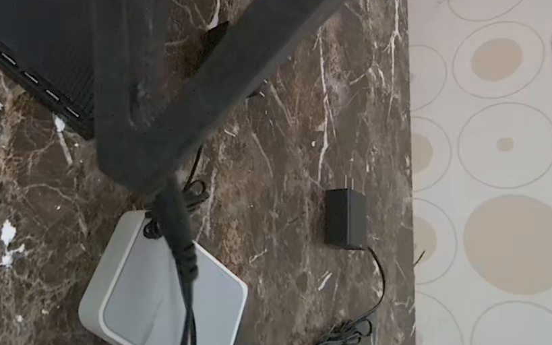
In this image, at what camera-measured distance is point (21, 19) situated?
203 millimetres

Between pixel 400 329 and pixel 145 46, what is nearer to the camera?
pixel 145 46

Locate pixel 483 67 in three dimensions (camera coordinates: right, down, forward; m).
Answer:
(0.269, -0.136, 0.660)

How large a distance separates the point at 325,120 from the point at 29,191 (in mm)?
316

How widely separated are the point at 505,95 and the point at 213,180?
456 millimetres

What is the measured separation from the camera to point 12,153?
220 millimetres

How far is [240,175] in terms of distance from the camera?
366 mm

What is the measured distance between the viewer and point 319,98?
47.6cm

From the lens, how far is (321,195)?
0.457m

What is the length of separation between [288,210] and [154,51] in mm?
314

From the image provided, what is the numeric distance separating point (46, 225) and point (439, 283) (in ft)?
1.688

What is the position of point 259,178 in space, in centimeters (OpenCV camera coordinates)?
(-1.6, 0.3, 38.5)

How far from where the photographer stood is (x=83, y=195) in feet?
0.827

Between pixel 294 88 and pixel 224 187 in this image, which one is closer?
pixel 224 187

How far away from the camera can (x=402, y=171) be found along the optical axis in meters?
0.612

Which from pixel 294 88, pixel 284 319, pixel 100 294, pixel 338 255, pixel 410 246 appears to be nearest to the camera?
pixel 100 294

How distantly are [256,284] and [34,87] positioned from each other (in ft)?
0.724

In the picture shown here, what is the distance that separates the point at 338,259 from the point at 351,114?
0.495 feet

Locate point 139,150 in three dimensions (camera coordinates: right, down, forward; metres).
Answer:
(-0.032, -0.005, 0.102)

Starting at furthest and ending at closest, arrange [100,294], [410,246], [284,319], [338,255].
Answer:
[410,246] > [338,255] > [284,319] > [100,294]

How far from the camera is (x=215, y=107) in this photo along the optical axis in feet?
0.311

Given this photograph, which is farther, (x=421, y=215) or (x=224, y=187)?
(x=421, y=215)

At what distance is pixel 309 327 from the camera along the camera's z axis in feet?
1.368
